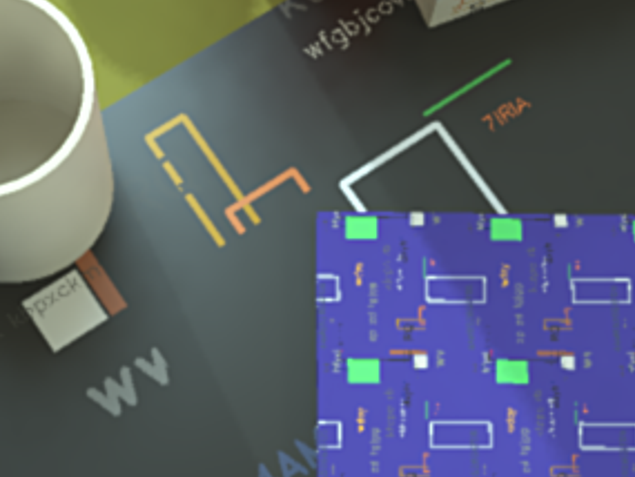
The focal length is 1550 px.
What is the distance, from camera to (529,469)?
0.601 meters

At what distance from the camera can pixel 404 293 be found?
2.032 ft

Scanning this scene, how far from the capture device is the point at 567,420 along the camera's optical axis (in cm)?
60.8

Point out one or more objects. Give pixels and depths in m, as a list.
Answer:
- book (589,404): 0.610 m

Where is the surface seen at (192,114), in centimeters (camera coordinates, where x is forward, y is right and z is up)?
(64.7, -5.2, 5.2)

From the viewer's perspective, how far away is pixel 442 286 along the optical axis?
621 mm

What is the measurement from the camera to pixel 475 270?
62.4 cm

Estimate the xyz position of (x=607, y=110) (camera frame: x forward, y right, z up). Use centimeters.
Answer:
(65.9, 12.3, 5.5)

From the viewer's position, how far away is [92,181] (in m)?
0.577

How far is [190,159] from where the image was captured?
2.104 feet

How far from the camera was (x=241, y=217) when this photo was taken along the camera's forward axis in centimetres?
63.5
